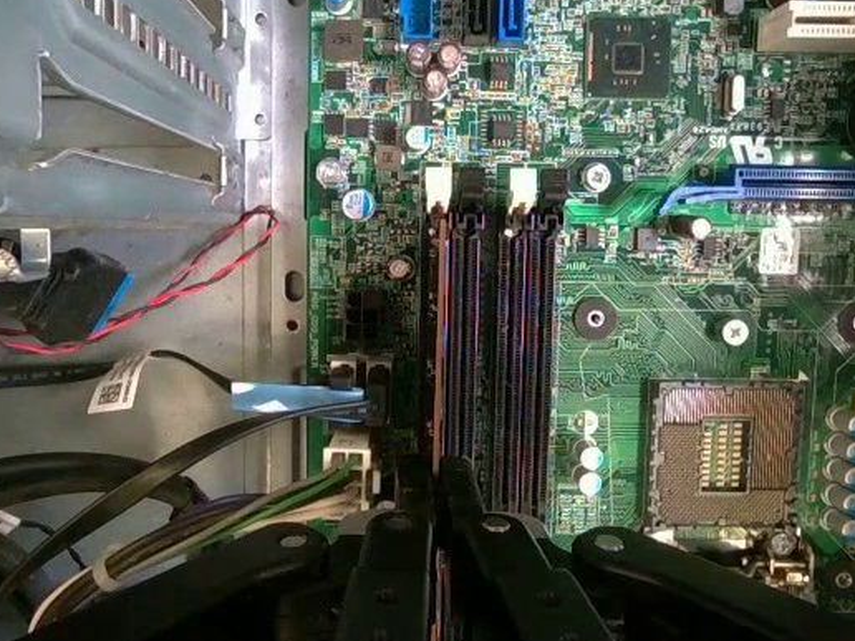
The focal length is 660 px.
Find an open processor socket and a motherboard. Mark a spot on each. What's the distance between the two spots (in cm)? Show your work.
Open processor socket: pixel (723, 449), depth ≈ 18.4 cm
Motherboard: pixel (652, 121), depth ≈ 17.8 cm
Gap across the image ≈ 9.4 cm
Depth gap = 18.4 - 17.8 = 0.6 cm
Straight-line distance = √(gap across the image² + depth gap²) = √(9.4² + 0.6²) = 9.4 cm
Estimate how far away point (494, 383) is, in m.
0.177
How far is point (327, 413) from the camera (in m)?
0.161
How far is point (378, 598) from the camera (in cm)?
8.7
